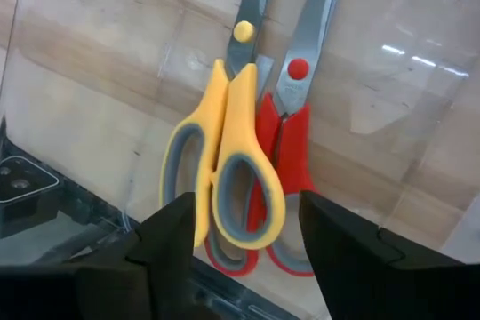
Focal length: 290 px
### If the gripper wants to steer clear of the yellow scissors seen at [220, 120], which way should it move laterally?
right

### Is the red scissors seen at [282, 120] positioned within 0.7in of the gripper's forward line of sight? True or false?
False.

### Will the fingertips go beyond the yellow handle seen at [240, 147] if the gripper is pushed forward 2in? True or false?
True.

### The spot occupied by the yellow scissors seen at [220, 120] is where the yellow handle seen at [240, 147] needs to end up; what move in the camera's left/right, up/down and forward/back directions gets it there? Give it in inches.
left: 0.4, up: 0.6 and forward: 0.4

